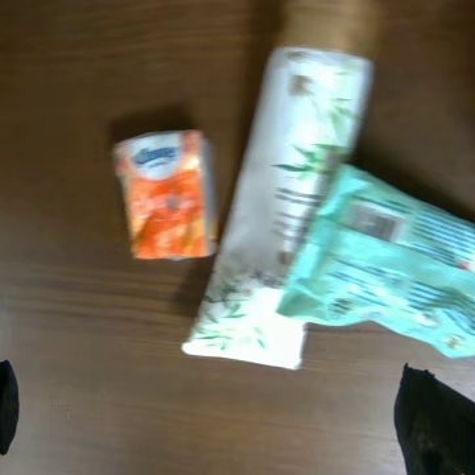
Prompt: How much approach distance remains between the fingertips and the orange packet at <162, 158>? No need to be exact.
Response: Roughly 0.17 m.

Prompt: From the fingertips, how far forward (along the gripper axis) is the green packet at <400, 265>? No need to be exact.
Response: That'd be 0.11 m.

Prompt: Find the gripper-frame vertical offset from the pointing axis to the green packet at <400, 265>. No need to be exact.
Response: It's 0.03 m down in the gripper's frame.

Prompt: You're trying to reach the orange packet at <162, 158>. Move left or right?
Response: Easy: left.

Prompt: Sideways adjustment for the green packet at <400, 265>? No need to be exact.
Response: Probably 0.10 m to the right.

